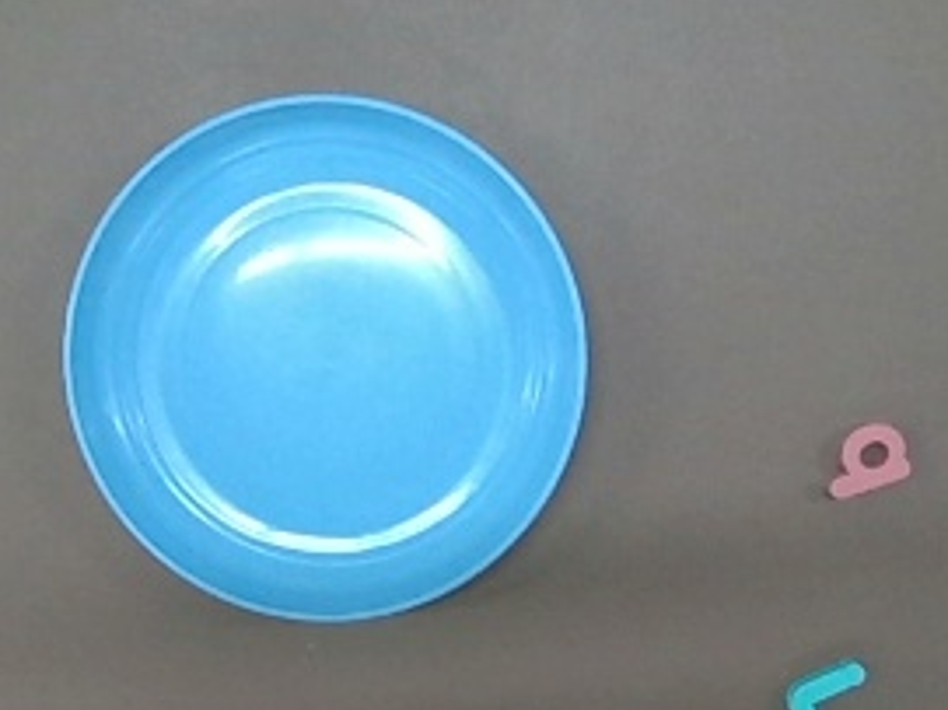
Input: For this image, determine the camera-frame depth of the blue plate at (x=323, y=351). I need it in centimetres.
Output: Depth: 53.0 cm.
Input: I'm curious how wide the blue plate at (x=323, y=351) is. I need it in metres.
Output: About 0.198 m.
